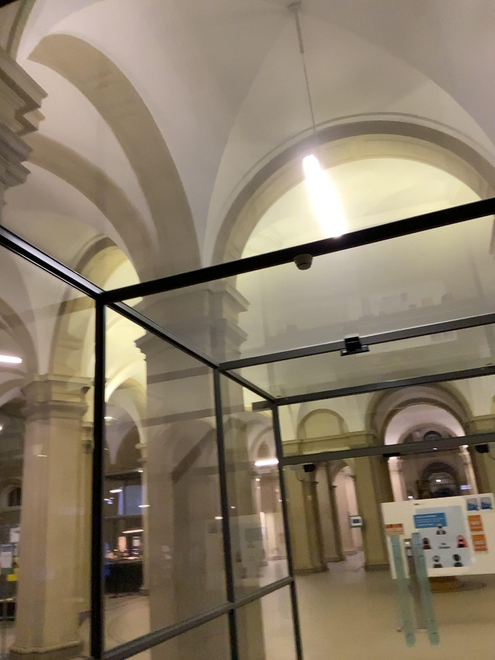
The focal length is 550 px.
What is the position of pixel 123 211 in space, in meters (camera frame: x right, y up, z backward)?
(-0.61, 0.56, -2.75)

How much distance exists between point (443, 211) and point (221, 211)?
120 centimetres

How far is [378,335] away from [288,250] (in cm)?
199

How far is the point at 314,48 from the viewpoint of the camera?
1.91m

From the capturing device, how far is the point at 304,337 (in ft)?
15.9

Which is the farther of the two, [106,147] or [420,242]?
[420,242]

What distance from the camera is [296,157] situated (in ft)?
8.07

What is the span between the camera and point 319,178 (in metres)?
2.63

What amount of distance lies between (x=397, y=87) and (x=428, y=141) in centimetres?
44

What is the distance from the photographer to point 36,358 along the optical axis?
14.7 ft

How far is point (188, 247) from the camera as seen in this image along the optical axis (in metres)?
3.16

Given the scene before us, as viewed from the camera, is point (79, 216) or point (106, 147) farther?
point (79, 216)

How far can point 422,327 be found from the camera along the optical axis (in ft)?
15.7

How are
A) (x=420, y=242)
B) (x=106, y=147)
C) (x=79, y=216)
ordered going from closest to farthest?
(x=106, y=147)
(x=79, y=216)
(x=420, y=242)

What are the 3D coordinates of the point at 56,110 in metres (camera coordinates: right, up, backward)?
(-0.72, 0.81, -2.09)

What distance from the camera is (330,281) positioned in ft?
12.3

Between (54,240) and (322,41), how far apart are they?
5.99 feet

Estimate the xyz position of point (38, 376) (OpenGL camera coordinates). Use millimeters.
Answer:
(-1711, -440, -4523)

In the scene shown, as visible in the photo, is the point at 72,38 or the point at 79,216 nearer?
the point at 72,38

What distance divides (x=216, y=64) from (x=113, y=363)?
2.11 m

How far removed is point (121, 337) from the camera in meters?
3.61

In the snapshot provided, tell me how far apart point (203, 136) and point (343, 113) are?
0.58 m

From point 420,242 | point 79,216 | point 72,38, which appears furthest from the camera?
point 420,242
